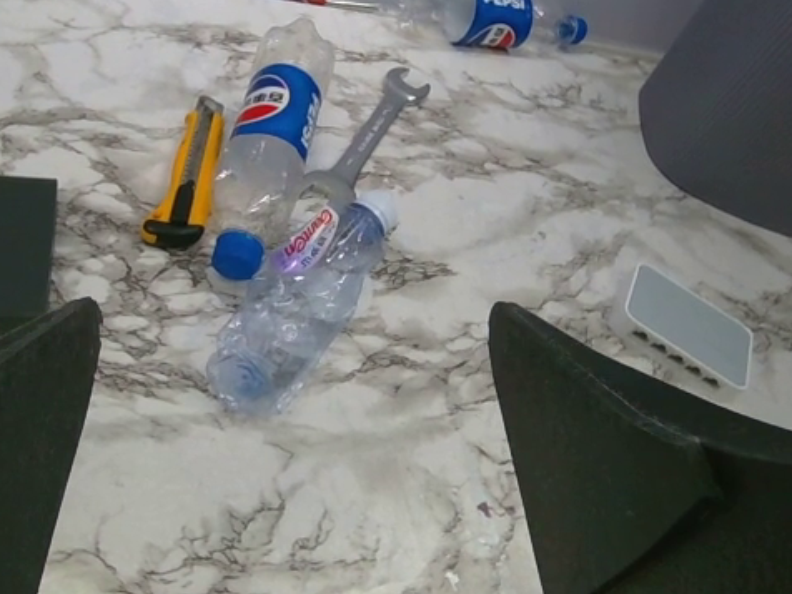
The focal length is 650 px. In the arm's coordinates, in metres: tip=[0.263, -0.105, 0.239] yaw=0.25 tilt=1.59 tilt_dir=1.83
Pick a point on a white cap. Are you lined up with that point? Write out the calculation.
White cap: pixel (378, 202)
Spot straight below the gripper: (173, 569)
Error right in the image: about 0.099 m
Error up in the image: about 0.227 m
Image right, in the arm's axes = (cos(yaw), sin(yaw)) = (cos(0.25), sin(0.25)) = (0.969, 0.247)
Image up, in the arm's axes = (-sin(yaw), cos(yaw)) = (-0.247, 0.969)
Move = error right * image right + error up * image up = 0.099 * (0.969, 0.247) + 0.227 * (-0.247, 0.969) = (0.040, 0.244) m
Target = tip + move = (0.263, -0.105) + (0.040, 0.244) = (0.303, 0.139) m
Distance to move = sqrt(0.040^2 + 0.244^2) = 0.247 m
Lined up (within 0.02 m)? 0.247 >= 0.02, so no
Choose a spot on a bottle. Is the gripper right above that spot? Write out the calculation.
Bottle: pixel (263, 158)
Spot straight below the gripper: (173, 569)
Error right in the image: about 0.017 m
Error up in the image: about 0.236 m
Image right, in the arm's axes = (cos(yaw), sin(yaw)) = (cos(0.25), sin(0.25)) = (0.969, 0.247)
Image up, in the arm's axes = (-sin(yaw), cos(yaw)) = (-0.247, 0.969)
Move = error right * image right + error up * image up = 0.017 * (0.969, 0.247) + 0.236 * (-0.247, 0.969) = (-0.042, 0.233) m
Target = tip + move = (0.263, -0.105) + (-0.042, 0.233) = (0.221, 0.128) m
Distance to move = sqrt((-0.042)^2 + 0.233^2) = 0.237 m
Lined up (within 0.02 m)? 0.237 >= 0.02, so no
